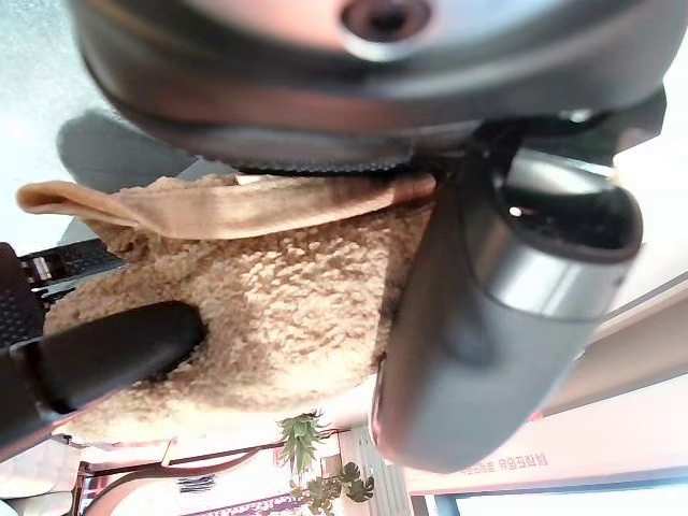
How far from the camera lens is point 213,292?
3.72 inches

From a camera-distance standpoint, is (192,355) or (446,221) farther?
(192,355)

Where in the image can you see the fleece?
[270,312]

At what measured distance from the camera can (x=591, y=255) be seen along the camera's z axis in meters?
0.053

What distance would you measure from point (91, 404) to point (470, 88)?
12.2 centimetres

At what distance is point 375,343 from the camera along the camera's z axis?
0.091 m

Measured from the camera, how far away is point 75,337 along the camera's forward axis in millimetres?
92

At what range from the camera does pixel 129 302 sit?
10.3 centimetres

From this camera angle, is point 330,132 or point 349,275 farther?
point 349,275

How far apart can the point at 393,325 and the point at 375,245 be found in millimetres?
22

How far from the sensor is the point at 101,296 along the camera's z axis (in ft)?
0.350

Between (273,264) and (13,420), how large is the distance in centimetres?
8.2

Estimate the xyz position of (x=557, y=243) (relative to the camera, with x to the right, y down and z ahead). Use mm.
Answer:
(31, -4, 52)

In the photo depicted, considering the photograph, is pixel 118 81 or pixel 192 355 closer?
pixel 118 81

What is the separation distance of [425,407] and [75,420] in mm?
103

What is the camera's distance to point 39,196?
0.102 meters

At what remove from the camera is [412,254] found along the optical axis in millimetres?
84

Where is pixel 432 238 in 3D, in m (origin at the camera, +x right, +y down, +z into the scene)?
(0.016, -0.007, 0.070)
